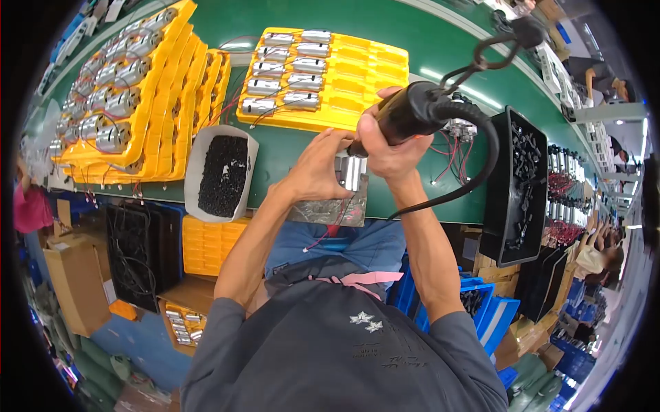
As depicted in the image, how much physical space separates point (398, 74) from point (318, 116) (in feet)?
0.679

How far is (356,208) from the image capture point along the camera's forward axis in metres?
0.389

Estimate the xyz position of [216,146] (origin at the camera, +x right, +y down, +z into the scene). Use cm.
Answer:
(-22.0, -10.8, 32.8)

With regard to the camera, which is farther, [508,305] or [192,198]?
[508,305]

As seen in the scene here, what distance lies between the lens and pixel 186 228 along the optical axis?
67.0 cm

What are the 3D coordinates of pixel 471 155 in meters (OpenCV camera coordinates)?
(0.331, -0.125, 0.434)

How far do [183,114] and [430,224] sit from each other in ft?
1.268

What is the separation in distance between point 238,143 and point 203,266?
2.135ft

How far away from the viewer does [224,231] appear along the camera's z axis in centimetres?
73.7

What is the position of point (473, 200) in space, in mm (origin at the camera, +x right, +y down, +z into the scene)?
(352, -15, 464)

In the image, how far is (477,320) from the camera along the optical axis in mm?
650

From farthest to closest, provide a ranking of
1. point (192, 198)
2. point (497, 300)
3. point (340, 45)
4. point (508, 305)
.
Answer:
point (508, 305) → point (497, 300) → point (340, 45) → point (192, 198)

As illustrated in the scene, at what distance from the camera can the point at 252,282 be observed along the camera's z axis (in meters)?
0.312

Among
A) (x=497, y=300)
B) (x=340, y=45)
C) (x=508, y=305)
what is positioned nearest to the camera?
(x=340, y=45)

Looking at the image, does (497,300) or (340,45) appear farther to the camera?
(497,300)

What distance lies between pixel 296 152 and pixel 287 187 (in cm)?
10.5

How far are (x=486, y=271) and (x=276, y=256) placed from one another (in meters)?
0.948

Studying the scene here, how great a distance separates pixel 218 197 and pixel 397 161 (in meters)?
0.307

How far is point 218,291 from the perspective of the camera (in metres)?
0.287

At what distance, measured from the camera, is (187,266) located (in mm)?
678

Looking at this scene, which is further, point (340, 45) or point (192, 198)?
point (340, 45)

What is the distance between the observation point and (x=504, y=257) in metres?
0.488

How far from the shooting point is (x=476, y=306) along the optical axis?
0.668 metres
